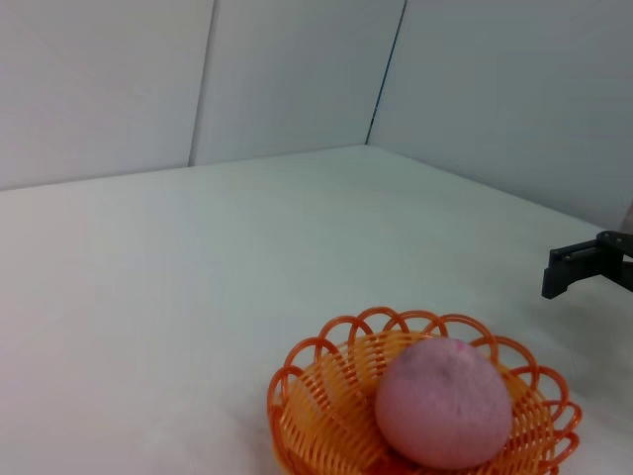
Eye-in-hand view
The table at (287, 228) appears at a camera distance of 532mm.
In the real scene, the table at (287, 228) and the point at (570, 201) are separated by 449mm, point to point.
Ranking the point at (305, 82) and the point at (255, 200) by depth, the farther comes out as the point at (305, 82).
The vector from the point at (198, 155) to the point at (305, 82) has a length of 176mm.
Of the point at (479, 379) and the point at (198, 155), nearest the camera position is the point at (479, 379).
